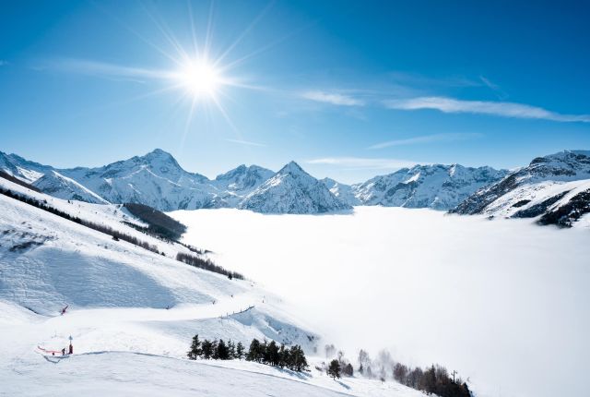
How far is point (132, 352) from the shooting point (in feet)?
73.4

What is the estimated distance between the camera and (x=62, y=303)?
6262cm

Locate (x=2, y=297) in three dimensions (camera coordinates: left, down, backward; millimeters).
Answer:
(54017, 18289, -55594)

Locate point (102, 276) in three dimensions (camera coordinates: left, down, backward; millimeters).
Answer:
(49330, 19992, -77312)

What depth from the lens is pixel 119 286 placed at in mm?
77688

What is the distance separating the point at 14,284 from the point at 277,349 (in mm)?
55188

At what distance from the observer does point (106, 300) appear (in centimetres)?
7031

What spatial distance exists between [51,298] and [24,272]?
10.0 meters

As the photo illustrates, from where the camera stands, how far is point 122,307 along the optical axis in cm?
7094

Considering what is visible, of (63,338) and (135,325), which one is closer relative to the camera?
(63,338)

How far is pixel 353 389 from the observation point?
120ft

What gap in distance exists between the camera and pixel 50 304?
6062 cm

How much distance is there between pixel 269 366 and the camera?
1237 inches

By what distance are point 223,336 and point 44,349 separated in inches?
2160

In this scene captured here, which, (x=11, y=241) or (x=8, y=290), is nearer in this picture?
(x=8, y=290)

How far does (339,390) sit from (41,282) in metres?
70.6

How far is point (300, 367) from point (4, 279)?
6157cm

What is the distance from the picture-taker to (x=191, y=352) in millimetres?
37750

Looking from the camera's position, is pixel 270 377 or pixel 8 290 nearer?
pixel 270 377

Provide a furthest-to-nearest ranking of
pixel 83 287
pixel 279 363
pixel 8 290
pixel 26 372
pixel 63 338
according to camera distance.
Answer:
pixel 83 287
pixel 8 290
pixel 279 363
pixel 63 338
pixel 26 372

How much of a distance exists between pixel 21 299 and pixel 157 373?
58454mm

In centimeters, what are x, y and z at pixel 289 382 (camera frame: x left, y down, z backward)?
(45, 1368, -2241)

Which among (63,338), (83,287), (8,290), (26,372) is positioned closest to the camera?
(26,372)
